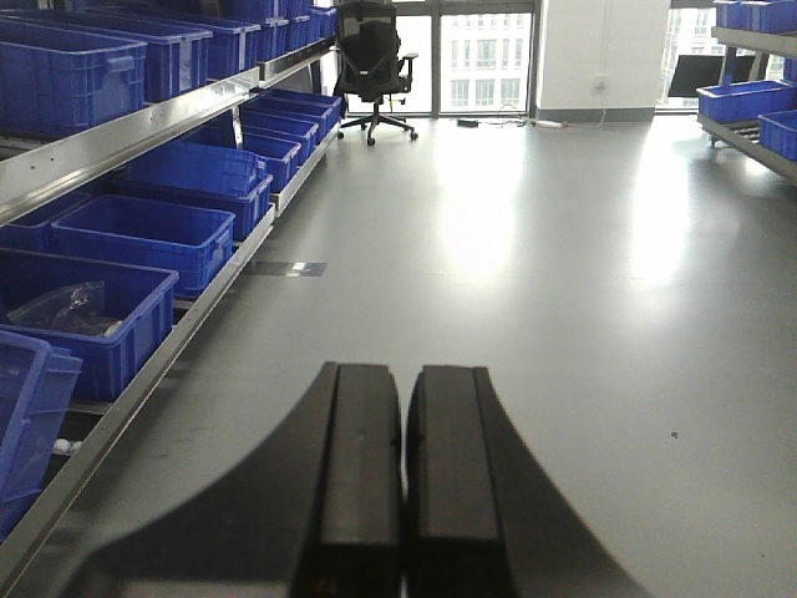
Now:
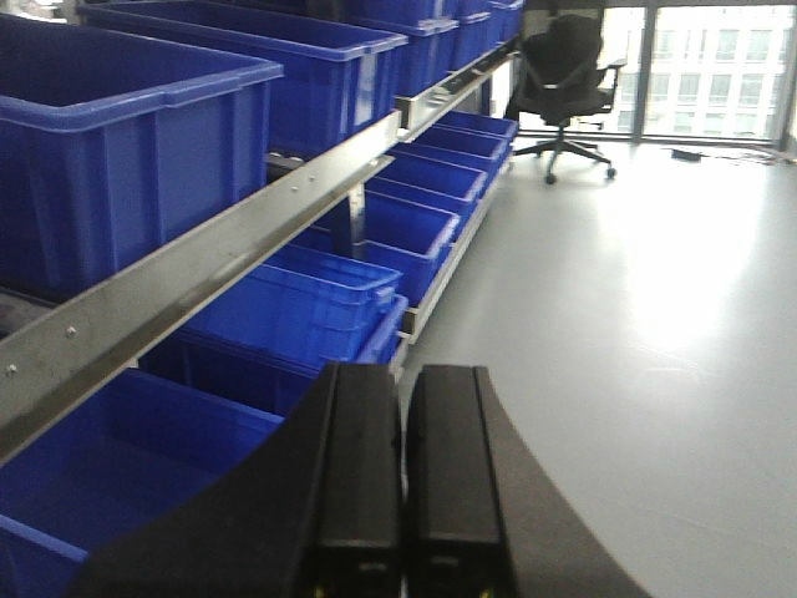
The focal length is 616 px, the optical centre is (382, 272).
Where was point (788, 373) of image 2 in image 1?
[714, 332]
